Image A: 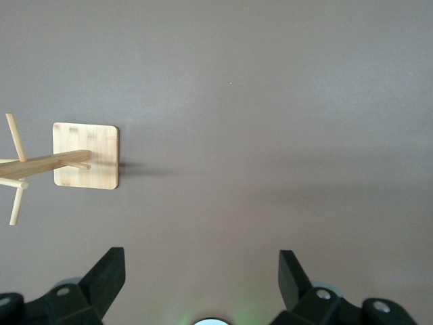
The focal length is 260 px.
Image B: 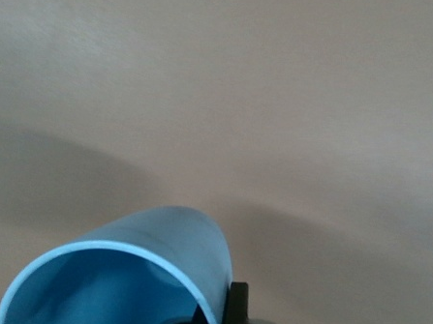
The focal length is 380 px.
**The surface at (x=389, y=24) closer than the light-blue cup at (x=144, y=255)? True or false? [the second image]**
false

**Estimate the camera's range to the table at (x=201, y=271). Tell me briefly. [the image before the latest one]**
Depth: 27.9 inches.

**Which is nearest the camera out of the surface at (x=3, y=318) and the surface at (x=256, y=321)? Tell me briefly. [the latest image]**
The surface at (x=3, y=318), I think.

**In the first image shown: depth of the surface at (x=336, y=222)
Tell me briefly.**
It's about 27.0 inches away.

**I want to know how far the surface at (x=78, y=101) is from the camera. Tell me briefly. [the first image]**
It's 25.3 inches away.

